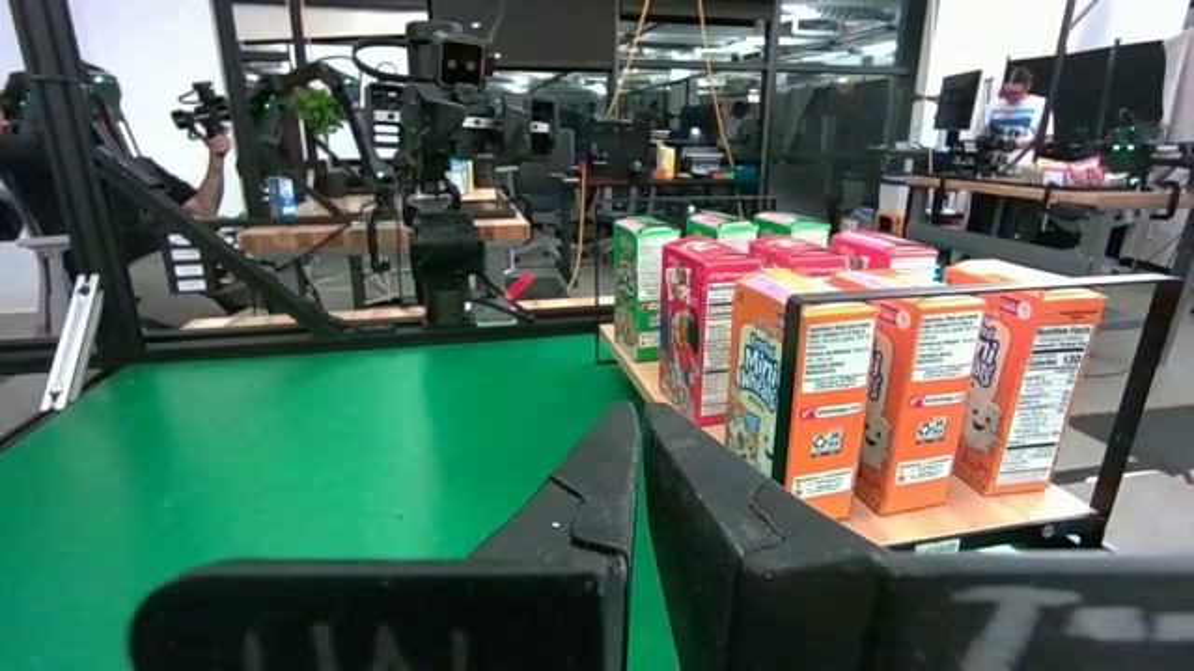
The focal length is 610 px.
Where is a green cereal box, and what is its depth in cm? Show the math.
Location: (640, 232)
Edge pixels: (646, 217), (646, 360)
Span in the image = 360 - 217 = 143 px
Physical span ≈ 12.9 cm
Distance = focal length * physical span / span in the image = 610 * 12.9 / 143 = 55.0 cm
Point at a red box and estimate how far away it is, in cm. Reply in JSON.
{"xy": [706, 263], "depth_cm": 40.1}
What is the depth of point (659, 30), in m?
4.671
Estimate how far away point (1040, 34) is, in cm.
375.5
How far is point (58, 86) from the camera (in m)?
0.585
